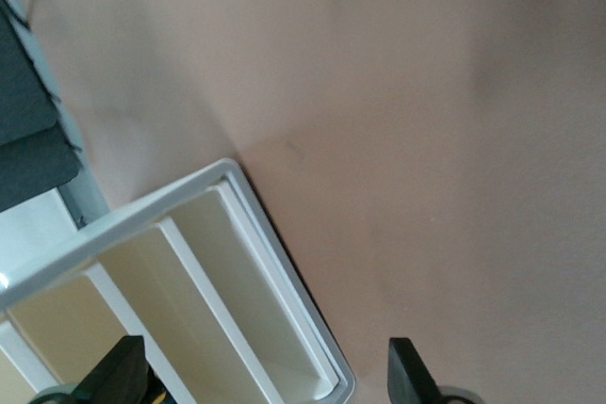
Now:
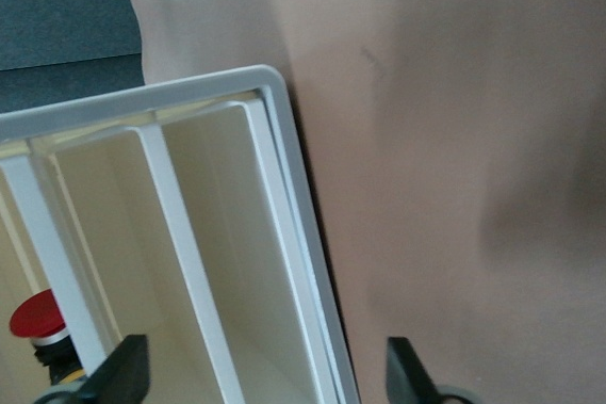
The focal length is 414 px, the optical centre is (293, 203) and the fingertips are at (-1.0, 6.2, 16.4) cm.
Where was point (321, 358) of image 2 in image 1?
[313, 341]
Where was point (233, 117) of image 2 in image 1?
[212, 197]
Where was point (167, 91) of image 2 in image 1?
[171, 194]
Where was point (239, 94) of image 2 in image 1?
[213, 182]
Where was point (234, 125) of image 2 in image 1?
[213, 201]
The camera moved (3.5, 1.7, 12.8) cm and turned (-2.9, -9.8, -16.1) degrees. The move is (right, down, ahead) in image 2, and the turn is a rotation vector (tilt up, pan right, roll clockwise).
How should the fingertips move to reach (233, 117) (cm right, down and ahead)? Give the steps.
Match in image 1: (212, 197)
Lens distortion: small
Corrected for the turn = (212, 197) rotated by (2.9, 9.8, 16.1) degrees = (290, 164)
Parallax in x = 290 - 233 = 57 px
Pixels from centre = 290 - 293 = -3 px
Depth = (focal length * move right - pixels from centre * move ahead) / parallax = (414 * 3.5 - (-3) * 12.8) / 57 = (1449 - (-38.4)) / 57 = 1487.4 / 57 = 26.1 cm
Right of the camera = (x - centre x) * depth / focal length = (233 - 293) * 26.1 / 414 = -3.8 cm
Down from the camera = (y - centre y) * depth / focal length = (117 - 203) * 26.1 / 414 = -5.4 cm
From the fingertips = (right, down, depth) - fingertips = (-3.8, -5.4, 26.1) - (-1.0, 6.2, 16.4) = (-2.8, -11.6, 9.7) cm
Between the fingers? no
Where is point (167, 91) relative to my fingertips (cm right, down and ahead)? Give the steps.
Match in image 1: (171, 194)
Lens distortion: small
Corrected for the turn = (171, 194) rotated by (2.9, 9.8, 16.1) degrees = (254, 151)
Parallax in x = 254 - 167 = 87 px
Pixels from centre = 254 - 293 = -39 px
Depth = (focal length * move right - pixels from centre * move ahead) / parallax = (414 * 3.5 - (-39) * 12.8) / 87 = (1449 - (-499.2)) / 87 = 1948.2 / 87 = 22.4 cm
Right of the camera = (x - centre x) * depth / focal length = (167 - 293) * 22.4 / 414 = -6.8 cm
Down from the camera = (y - centre y) * depth / focal length = (91 - 203) * 22.4 / 414 = -6.1 cm
From the fingertips = (right, down, depth) - fingertips = (-6.8, -6.1, 22.4) - (-1.0, 6.2, 16.4) = (-5.8, -12.3, 6.0) cm
Between the fingers? no
